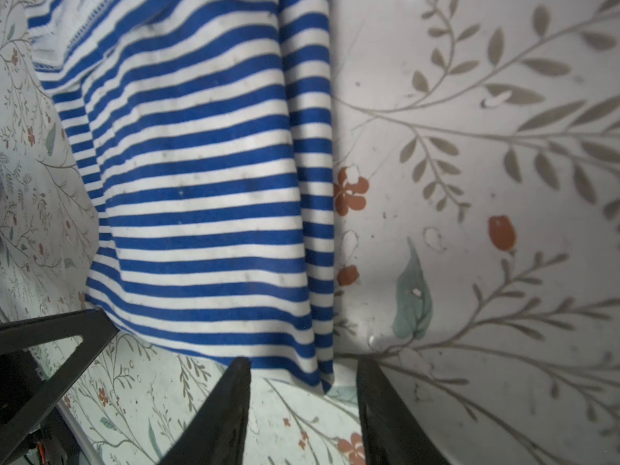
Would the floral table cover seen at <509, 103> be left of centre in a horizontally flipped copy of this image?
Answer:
yes
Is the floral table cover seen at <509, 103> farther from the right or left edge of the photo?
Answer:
left
